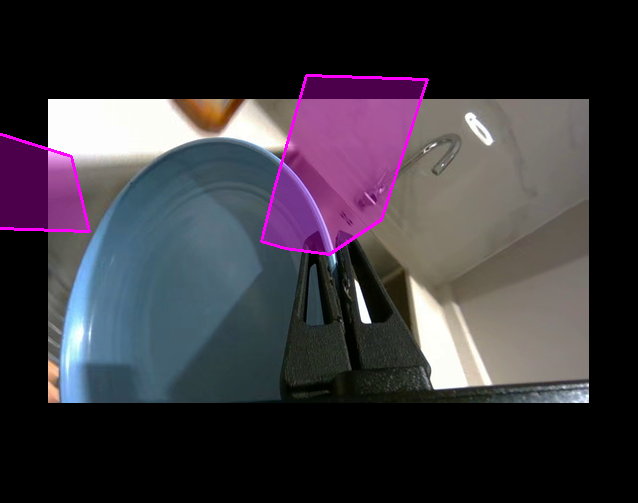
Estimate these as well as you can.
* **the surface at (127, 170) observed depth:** 31.1 centimeters
